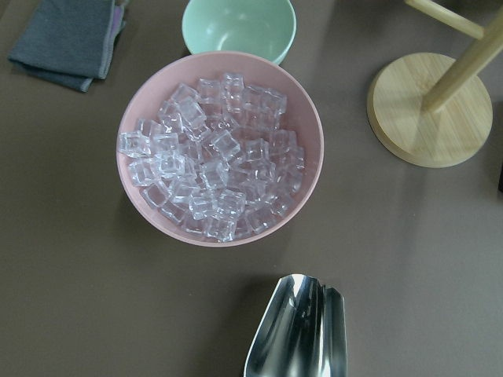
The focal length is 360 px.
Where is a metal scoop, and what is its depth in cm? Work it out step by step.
Position in the image: (299, 341)
Opposite edges: (259, 325), (344, 325)
Size in the image = 344 - 259 = 85 px
Real size ≈ 8.6 cm
Distance from the camera = focal length · real size / size in the image = 360 · 8.6 / 85 = 36.4 cm
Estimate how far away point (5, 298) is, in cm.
41.1
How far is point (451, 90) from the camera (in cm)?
40.3
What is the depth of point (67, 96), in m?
0.475
